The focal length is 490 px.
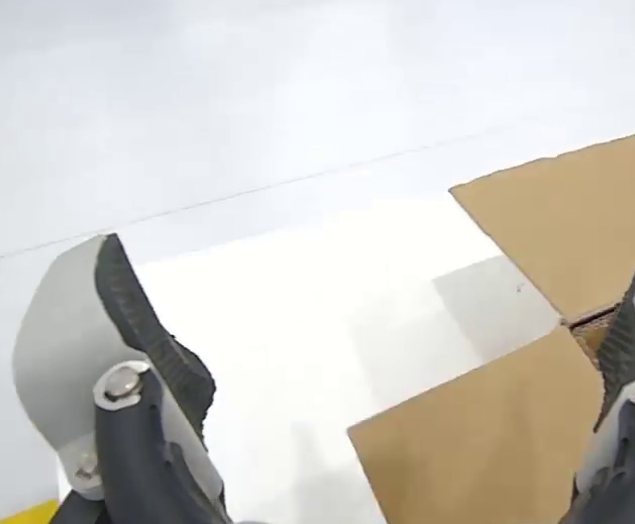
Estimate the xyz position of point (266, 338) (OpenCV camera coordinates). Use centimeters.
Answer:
(-4.1, 6.2, 40.0)

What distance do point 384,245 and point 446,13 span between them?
182.8 cm

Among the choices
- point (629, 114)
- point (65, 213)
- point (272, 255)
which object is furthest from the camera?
point (629, 114)

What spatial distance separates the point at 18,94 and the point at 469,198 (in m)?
1.683

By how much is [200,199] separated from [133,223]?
0.175 m

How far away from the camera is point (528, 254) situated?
0.256m

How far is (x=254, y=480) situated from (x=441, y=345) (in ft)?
0.577

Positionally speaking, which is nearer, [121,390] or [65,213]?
[121,390]

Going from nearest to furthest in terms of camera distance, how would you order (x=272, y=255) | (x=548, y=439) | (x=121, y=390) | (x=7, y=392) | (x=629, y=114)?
(x=121, y=390) → (x=548, y=439) → (x=272, y=255) → (x=7, y=392) → (x=629, y=114)

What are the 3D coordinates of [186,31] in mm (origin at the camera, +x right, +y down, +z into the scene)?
(-468, -821, 1765)

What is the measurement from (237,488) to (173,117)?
136.6 centimetres

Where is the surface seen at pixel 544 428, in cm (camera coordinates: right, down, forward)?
(9.7, 7.2, 19.7)

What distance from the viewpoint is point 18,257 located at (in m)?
1.228

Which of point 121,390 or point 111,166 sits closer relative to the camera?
point 121,390

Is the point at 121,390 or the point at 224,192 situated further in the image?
the point at 224,192

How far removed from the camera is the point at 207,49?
1.702m

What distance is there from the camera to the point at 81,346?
0.077 m

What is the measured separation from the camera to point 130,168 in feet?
4.568

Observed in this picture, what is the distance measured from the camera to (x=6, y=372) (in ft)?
3.508

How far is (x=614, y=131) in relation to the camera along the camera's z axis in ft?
5.033

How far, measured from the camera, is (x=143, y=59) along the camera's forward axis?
5.459 ft

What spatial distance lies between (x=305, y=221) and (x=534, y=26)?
140.6 cm

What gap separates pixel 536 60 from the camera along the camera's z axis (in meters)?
1.748
